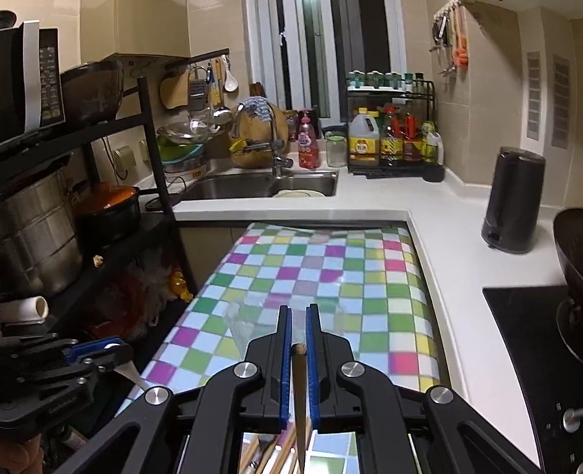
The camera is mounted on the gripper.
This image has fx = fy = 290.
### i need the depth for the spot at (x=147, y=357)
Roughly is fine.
That's 83 cm.

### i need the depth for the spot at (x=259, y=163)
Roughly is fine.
That's 136 cm.

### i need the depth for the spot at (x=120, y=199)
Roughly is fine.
That's 77 cm.

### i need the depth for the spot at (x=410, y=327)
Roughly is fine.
That's 48 cm.

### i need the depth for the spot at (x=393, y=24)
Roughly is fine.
That's 104 cm.

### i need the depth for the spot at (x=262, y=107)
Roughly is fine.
That's 109 cm.

